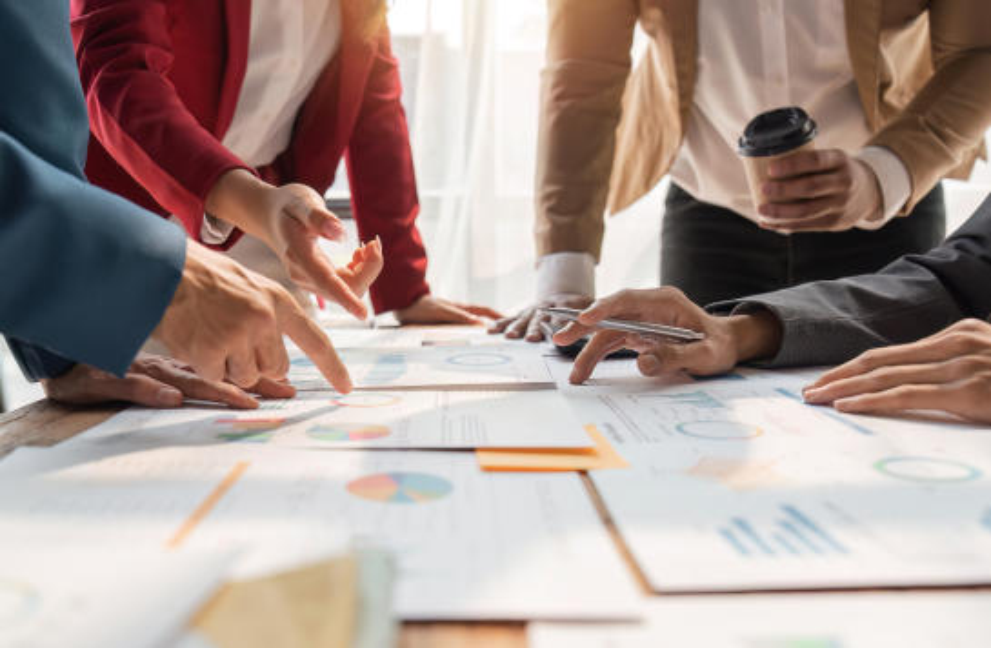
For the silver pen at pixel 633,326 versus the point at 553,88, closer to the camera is the silver pen at pixel 633,326.
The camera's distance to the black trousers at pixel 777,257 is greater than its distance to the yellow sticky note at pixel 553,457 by twenty-one inches.
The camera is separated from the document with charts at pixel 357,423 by twenty inches.
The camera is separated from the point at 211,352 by nineteen inches.
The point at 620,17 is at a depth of thirty-seven inches.
